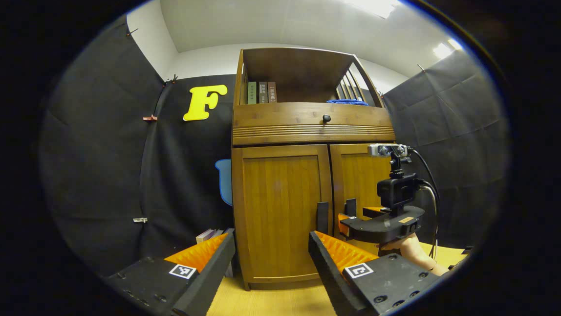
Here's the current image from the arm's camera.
Operator: Camera-to-surface at [285, 137] range (m)? Roughly is fine. Digits only.
Robot: 0.46
Operator: Range to the surface at [176, 216] (m)? Roughly is fine. Digits only.
Robot: 0.74
Operator: Can you see a wooden shoe cabinet?
Robot: Yes
